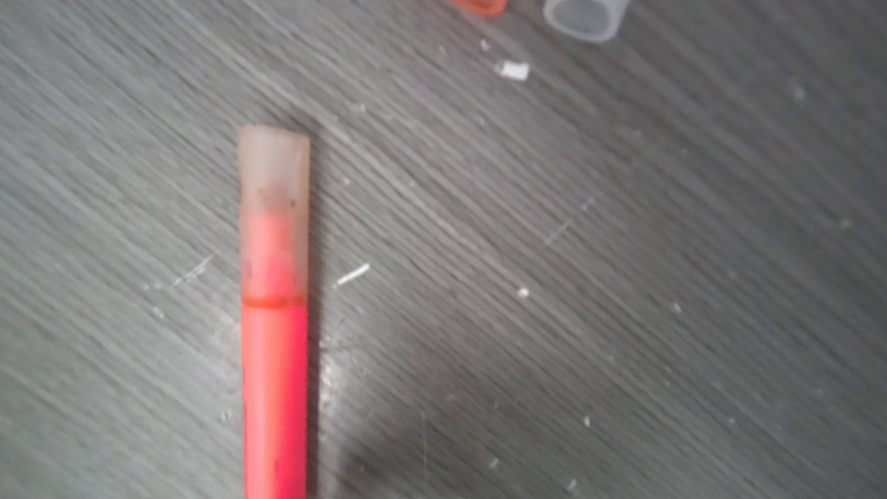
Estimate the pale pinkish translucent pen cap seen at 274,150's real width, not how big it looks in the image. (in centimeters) 1.4 centimeters.
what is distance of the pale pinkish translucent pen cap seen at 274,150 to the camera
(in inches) 3.1 inches.
